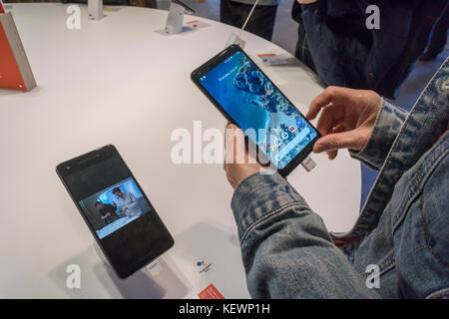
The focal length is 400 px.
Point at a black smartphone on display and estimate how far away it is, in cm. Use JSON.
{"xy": [115, 209], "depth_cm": 42.9}
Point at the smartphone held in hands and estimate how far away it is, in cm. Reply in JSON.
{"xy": [256, 108], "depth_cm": 51.7}
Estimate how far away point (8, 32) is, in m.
0.592
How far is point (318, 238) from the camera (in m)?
0.353
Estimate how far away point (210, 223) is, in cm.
49.0
